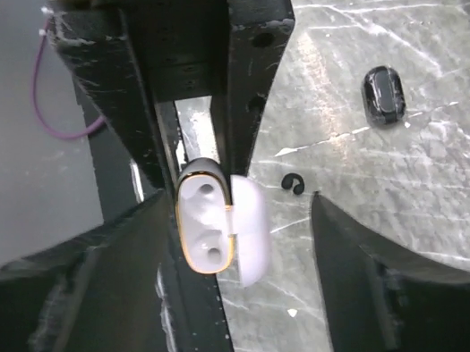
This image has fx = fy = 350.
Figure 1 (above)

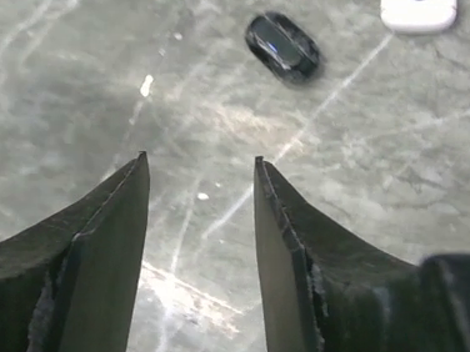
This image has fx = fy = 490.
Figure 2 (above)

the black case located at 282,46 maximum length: 6.5 cm
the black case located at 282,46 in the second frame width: 3.9 cm
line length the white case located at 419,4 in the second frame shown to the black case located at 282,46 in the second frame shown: 10.4 cm
